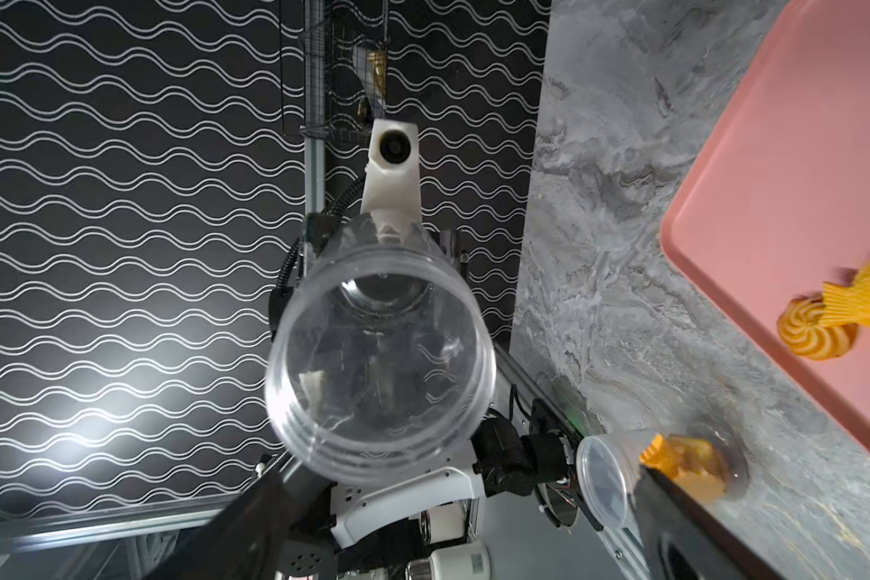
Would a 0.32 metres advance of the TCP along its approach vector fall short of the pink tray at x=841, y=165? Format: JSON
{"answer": false}
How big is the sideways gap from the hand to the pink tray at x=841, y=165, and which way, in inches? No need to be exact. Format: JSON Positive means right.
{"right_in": 10}
